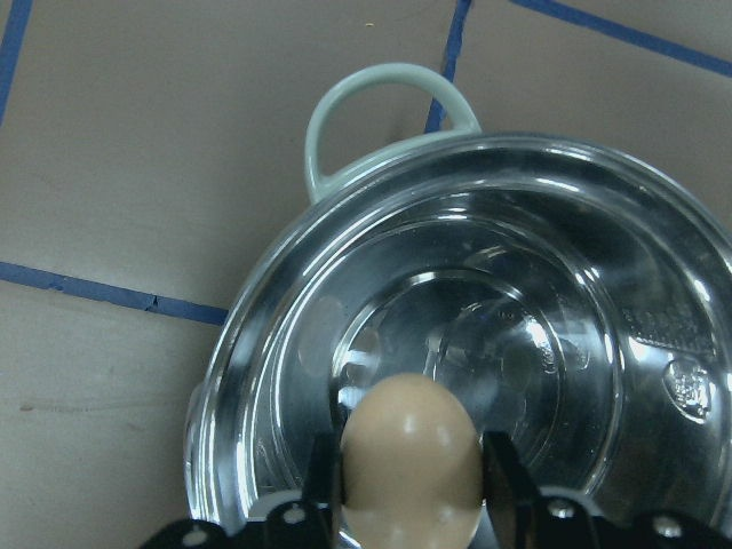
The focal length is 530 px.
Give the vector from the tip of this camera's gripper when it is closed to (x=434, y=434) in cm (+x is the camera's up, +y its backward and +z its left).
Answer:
(1.3, 0.9, -0.6)

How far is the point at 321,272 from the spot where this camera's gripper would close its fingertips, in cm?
7.3

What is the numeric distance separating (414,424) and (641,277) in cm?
14.7

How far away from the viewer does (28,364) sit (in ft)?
0.95

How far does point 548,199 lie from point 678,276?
0.07m

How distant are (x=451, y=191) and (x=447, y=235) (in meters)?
0.06

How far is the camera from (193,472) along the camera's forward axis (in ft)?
0.58

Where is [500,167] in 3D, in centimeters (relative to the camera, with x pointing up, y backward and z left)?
(3.9, -19.7, -4.8)

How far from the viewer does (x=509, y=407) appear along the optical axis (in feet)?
0.91

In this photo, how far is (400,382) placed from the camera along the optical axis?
0.16m

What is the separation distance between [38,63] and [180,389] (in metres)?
0.19

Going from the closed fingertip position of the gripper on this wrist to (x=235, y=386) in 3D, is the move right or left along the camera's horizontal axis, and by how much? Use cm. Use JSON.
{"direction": "left", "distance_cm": 5.7}

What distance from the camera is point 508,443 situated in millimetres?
147

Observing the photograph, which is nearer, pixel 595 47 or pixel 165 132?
pixel 165 132

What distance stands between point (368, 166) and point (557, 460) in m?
0.19

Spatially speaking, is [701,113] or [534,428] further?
[701,113]

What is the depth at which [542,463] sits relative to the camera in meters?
0.27

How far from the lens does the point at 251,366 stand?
178 millimetres

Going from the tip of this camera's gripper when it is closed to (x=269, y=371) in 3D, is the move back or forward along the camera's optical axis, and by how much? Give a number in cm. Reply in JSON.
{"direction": "forward", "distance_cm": 2.9}

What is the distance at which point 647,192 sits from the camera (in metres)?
0.20

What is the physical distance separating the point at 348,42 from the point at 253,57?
0.179 feet

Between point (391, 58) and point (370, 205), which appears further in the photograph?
point (391, 58)

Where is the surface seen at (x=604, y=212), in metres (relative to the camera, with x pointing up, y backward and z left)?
(0.026, -0.225, -0.099)

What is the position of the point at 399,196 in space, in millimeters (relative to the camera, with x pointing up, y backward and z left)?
(28, -190, -10)

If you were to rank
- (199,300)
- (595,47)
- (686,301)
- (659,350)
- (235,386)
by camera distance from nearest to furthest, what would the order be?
1. (235,386)
2. (686,301)
3. (659,350)
4. (199,300)
5. (595,47)

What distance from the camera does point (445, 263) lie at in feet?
0.89

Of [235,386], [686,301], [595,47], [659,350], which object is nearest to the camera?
[235,386]
